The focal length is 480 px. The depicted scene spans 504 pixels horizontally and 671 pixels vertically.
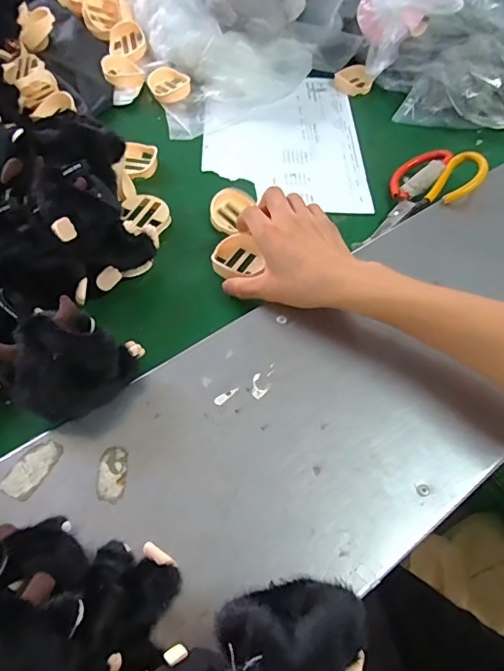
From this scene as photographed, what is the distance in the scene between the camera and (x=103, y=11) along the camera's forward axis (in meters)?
0.720

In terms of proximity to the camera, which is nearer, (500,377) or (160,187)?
(500,377)

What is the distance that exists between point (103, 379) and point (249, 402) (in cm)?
12.1

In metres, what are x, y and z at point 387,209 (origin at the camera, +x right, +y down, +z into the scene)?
(0.162, -0.150, 0.570)

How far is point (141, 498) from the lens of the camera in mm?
364

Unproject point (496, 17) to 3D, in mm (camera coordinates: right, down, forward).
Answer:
(319, -416, 623)

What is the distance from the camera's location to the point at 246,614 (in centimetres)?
23.6

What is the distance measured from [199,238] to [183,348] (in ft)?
0.470

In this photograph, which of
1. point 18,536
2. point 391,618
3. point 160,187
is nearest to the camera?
point 18,536

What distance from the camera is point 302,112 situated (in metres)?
0.681

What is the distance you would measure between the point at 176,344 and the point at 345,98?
1.565 ft

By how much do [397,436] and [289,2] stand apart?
2.115 feet

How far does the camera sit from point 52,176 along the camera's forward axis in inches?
17.84

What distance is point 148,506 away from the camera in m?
0.360

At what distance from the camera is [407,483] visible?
0.380 meters

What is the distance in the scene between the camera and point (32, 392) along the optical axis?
1.216 ft

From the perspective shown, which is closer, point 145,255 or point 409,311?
point 409,311

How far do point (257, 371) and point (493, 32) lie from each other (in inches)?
22.80

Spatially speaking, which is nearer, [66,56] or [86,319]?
[86,319]

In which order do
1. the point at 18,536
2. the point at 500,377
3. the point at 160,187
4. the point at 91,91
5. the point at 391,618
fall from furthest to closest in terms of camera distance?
the point at 91,91 → the point at 160,187 → the point at 391,618 → the point at 500,377 → the point at 18,536

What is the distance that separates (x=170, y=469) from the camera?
0.377 meters

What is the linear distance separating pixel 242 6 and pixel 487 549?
93.1cm

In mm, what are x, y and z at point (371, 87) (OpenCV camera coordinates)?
(179, -373, 717)
